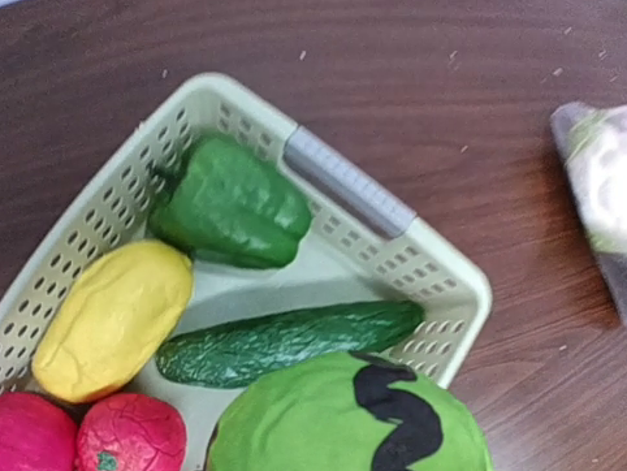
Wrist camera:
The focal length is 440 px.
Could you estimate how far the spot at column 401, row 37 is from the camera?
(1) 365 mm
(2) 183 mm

1

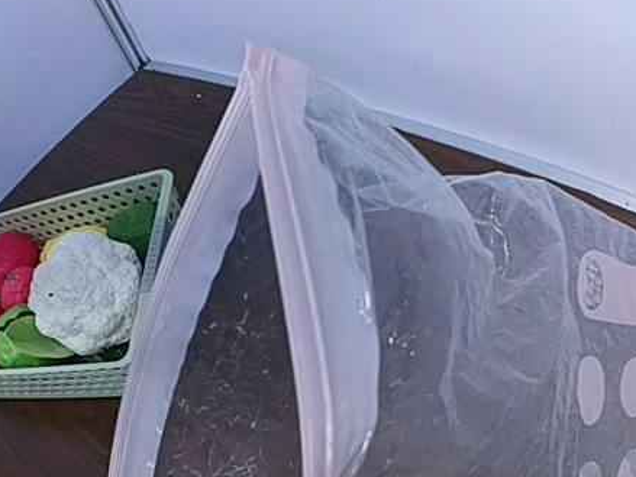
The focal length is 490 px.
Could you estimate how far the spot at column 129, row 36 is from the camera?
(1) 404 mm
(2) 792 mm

2

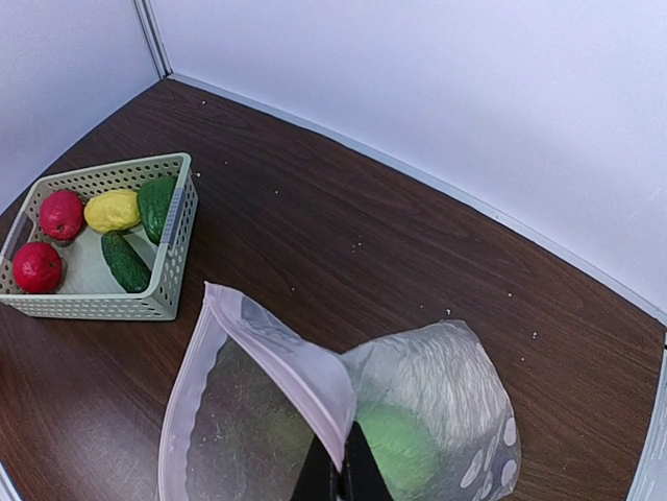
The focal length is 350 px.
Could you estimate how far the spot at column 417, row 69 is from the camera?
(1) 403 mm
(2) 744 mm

1

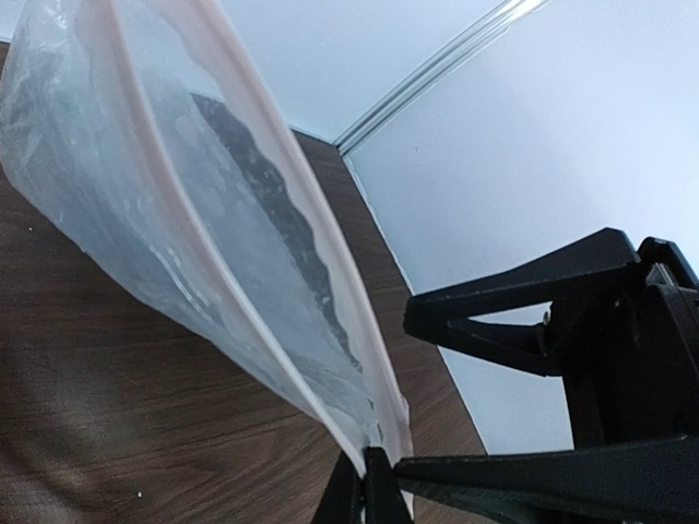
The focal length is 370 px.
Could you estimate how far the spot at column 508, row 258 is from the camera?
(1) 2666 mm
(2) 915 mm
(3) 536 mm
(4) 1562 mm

3

